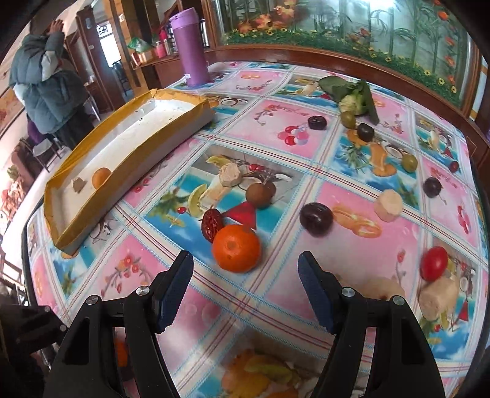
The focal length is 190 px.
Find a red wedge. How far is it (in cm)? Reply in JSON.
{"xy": [242, 214], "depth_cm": 17.0}
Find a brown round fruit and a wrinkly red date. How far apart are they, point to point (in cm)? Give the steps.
Brown round fruit: at (261, 193), depth ≈ 15.8 cm
Wrinkly red date: at (212, 223), depth ≈ 15.1 cm
Difference in the image plane ≈ 4.7 cm
Depth difference = 15.8 − 15.1 = 0.7 cm
Distance = √(difference in the image plane² + depth difference²) = √(4.7² + 0.7²) = 4.8 cm
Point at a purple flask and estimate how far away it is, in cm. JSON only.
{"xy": [191, 49], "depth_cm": 32.4}
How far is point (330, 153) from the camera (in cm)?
20.4
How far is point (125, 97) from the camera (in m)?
2.95
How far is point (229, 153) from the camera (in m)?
0.22
